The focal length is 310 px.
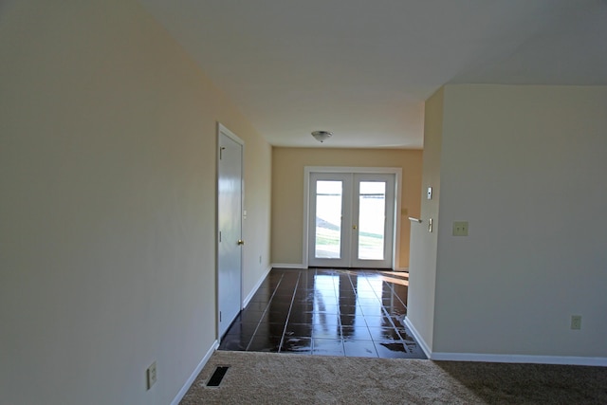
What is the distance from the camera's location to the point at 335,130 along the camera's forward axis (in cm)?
412

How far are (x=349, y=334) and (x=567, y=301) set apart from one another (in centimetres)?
186

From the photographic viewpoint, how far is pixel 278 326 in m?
3.21

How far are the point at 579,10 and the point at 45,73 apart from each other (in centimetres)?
231

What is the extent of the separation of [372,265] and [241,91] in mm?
4271

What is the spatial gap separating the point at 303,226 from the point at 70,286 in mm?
4724

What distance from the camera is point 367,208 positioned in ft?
19.0

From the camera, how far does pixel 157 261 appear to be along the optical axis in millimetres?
1714

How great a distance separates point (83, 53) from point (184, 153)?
930 millimetres

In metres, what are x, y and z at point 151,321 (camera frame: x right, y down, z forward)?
(-0.82, 0.64, 1.65)

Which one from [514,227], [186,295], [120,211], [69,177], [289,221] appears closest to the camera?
[69,177]

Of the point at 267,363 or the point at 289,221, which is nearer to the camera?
the point at 267,363

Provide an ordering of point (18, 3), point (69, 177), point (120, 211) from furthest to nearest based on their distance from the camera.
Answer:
point (120, 211), point (69, 177), point (18, 3)

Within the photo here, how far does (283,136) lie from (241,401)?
3.49m

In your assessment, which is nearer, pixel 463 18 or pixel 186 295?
pixel 463 18

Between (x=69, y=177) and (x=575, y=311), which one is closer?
(x=69, y=177)

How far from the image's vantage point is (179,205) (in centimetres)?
197

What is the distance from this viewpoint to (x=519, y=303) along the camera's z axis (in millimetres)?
2533

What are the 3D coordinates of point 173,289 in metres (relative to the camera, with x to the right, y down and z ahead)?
(-0.81, 0.54, 1.90)

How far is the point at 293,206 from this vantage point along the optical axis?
5.74 m

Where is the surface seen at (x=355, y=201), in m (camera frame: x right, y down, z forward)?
(0.98, -0.02, 5.78)

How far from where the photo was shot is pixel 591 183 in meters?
2.47

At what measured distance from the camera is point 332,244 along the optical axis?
5.88 meters
